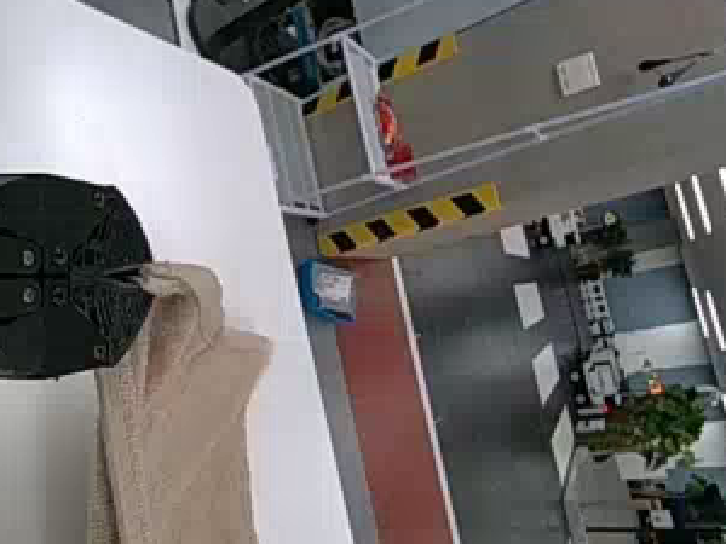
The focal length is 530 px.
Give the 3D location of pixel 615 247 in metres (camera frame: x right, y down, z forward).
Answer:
(5.769, -0.553, 12.411)

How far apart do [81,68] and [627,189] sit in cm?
237.9

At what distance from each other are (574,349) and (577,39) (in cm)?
903.7

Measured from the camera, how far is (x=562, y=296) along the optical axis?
1040.7cm

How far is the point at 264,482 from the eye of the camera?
1.552ft

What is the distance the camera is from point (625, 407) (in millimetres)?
8319

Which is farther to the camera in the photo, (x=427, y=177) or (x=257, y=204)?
(x=427, y=177)

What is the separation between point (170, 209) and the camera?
17.40 inches

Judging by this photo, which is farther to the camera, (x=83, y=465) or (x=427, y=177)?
(x=427, y=177)

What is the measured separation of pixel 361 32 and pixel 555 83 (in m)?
0.852

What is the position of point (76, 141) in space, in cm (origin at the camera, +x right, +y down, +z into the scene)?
(-21.0, -9.6, 36.9)

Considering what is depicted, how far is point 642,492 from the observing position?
27.198ft

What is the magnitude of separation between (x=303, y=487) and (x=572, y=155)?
1694mm

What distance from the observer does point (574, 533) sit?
593.8 centimetres

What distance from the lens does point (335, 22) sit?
7.664 ft

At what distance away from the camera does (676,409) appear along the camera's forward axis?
8.101 meters

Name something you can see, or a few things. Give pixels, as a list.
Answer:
- towel (187, 433)

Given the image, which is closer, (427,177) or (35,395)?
(35,395)
